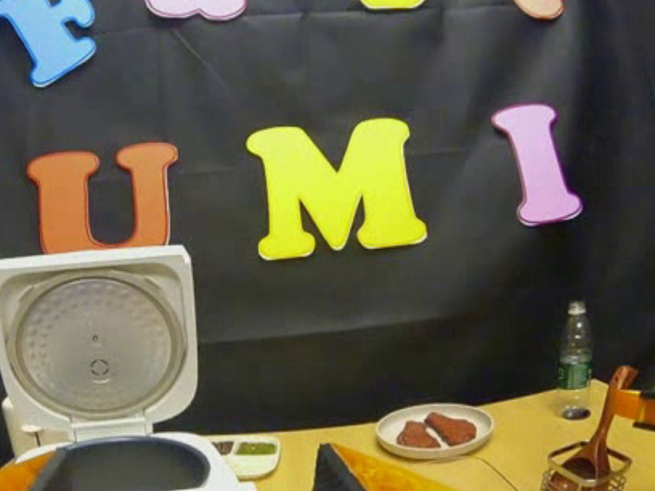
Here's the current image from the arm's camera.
how far between the holder @ <577, 490> and pixel <370, 127>
(in inches) A rough figure will do. Reply in plain English.
Answer:
The holder @ <577, 490> and pixel <370, 127> sit about 34 inches from each other.
Checking: how far is pixel <280, 198> from my camera right now? (in inches) A rough figure will do. Reply in plain English.
Answer:
The camera is separated from pixel <280, 198> by 41 inches.
Is the distance from the camera to pixel <382, 186> greater than the distance to the holder @ <577, 490>? (yes/no)
Answer:
Yes
Range to pixel <370, 127>? (in inches) A rough figure will do. Reply in plain English.
Answer:
The camera depth at pixel <370, 127> is 42 inches.
Not the pixel distance, the real one: how far is pixel <280, 198> from pixel <262, 336>? (in inches) A rough figure will do. Reply in plain English.
Answer:
Pixel <262, 336> lies at a distance from pixel <280, 198> of about 13 inches.
What's the as-the-crow-flies distance from pixel <215, 331> to pixel <382, 186>? (in inches) A rough figure will do. Reply in plain English.
Answer:
The segment joining pixel <215, 331> and pixel <382, 186> has a length of 19 inches.
